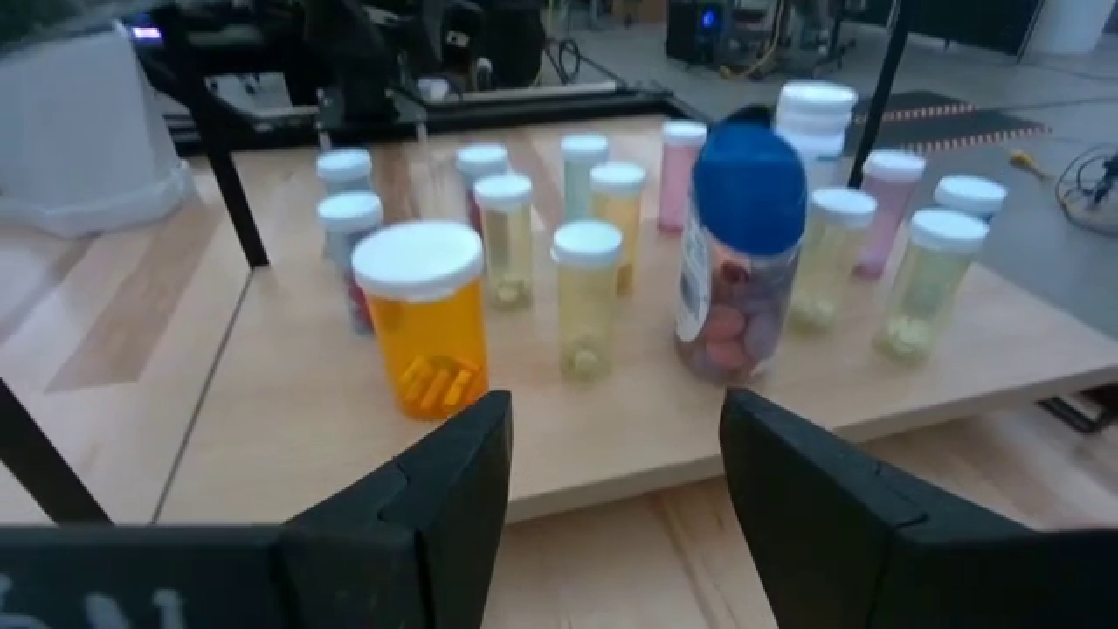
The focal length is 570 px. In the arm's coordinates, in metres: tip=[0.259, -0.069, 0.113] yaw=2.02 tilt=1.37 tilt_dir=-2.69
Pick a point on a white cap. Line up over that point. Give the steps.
White cap: pixel (416, 261)
Spot straight below the gripper: below the picture
Gap right in the picture ≈ -0.063 m
Gap up in the picture ≈ 0.093 m
Picture right, in the arm's axes = (cos(yaw), sin(yaw)) = (cos(2.02), sin(2.02)) = (-0.434, 0.901)
Picture up, in the arm's axes = (-sin(yaw), cos(yaw)) = (-0.901, -0.434)
Move = gap right · picture right + gap up · picture up = -0.063 · (-0.434, 0.901) + 0.093 · (-0.901, -0.434) = (-0.056, -0.097) m
Goal = tip + move = (0.259, -0.069) + (-0.056, -0.097) = (0.203, -0.166) m
Distance to move = √((-0.056)² + (-0.097)²) = 0.112 m
Lined up already (within 0.02 m)? 0.112 ≥ 0.02, so no
